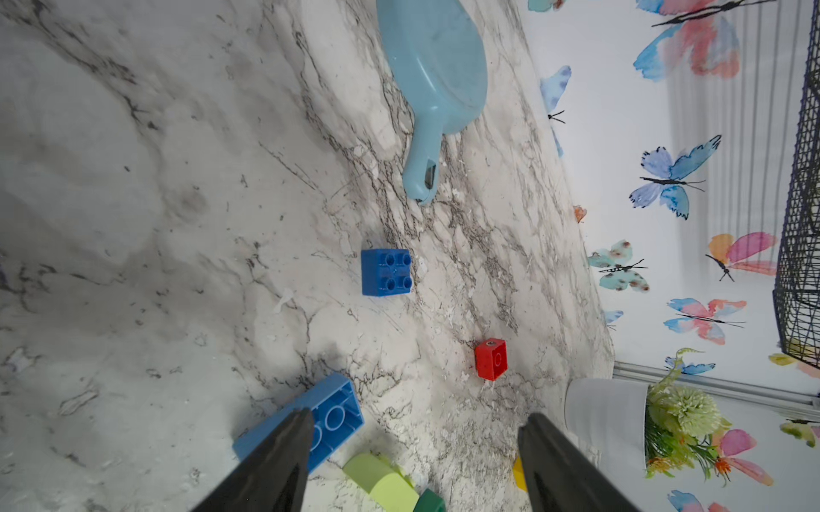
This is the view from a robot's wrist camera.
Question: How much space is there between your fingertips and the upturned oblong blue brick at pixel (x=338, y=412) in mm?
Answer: about 93 mm

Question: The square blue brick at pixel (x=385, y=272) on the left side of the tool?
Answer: yes

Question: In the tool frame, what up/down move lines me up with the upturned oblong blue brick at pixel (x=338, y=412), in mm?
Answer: 64 mm down

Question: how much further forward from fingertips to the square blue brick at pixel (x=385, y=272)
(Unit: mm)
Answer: about 116 mm

